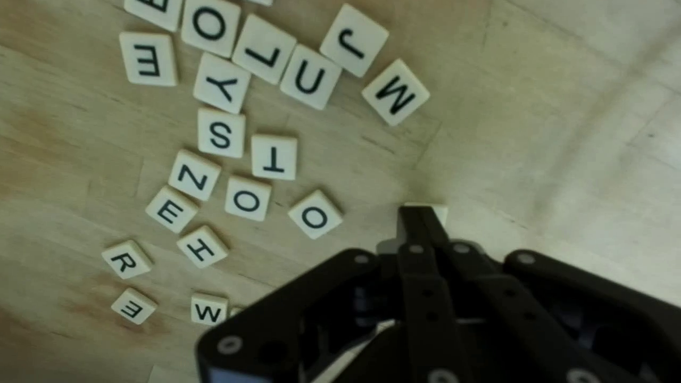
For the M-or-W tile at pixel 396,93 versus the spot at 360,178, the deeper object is the spot at 360,178.
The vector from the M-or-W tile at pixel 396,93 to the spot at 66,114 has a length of 0.137 m.
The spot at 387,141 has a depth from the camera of 0.159 m.
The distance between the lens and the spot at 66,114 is 0.164 m.
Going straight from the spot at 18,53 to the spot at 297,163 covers 0.116 m.
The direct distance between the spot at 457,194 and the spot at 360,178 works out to 0.042 m.
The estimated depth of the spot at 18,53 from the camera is 0.153 m.
